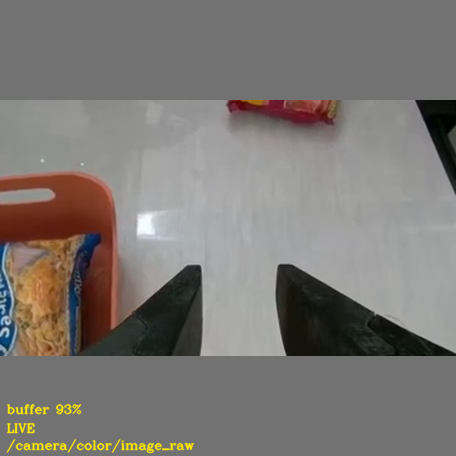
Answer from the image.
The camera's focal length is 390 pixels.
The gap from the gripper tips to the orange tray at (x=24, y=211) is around 23.7cm.
